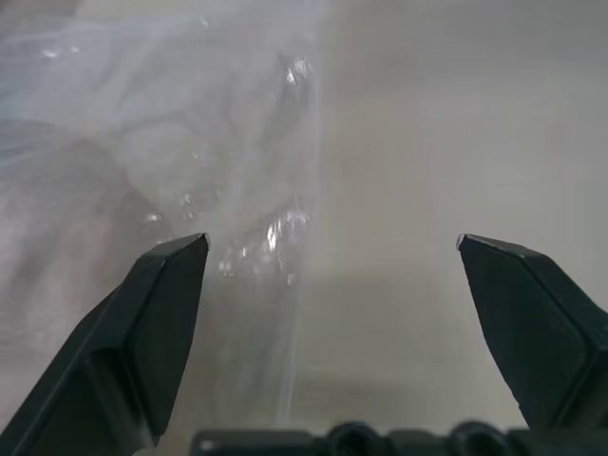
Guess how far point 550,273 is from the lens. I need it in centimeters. 7.3
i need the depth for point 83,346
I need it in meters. 0.061
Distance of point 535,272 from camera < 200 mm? yes
